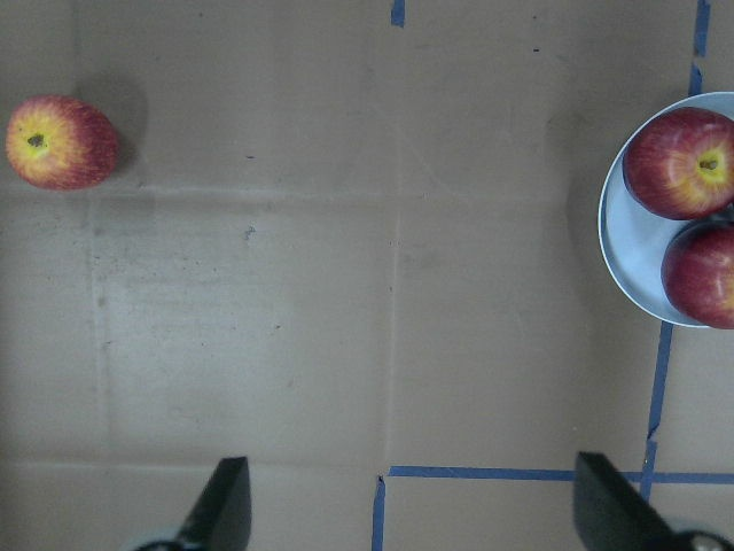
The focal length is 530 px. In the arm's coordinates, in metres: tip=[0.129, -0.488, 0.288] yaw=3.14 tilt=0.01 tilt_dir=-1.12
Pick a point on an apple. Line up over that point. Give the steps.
Apple: at (60, 140)
Spot straight below the gripper: (386, 309)
Gap right in the image: about -0.222 m
Gap up in the image: about 0.136 m
Image right, in the arm's axes = (cos(yaw), sin(yaw)) = (cos(3.14), sin(3.14)) = (-1.000, 0.002)
Image up, in the arm's axes = (-sin(yaw), cos(yaw)) = (-0.002, -1.000)
Move = gap right * image right + gap up * image up = -0.222 * (-1.000, 0.002) + 0.136 * (-0.002, -1.000) = (0.222, -0.136) m
Goal = tip + move = (0.129, -0.488) + (0.222, -0.136) = (0.351, -0.624) m
Length of the move = sqrt(0.222^2 + (-0.136)^2) = 0.260 m
Lined up to begin with (within 0.02 m)? 0.260 >= 0.02, so no
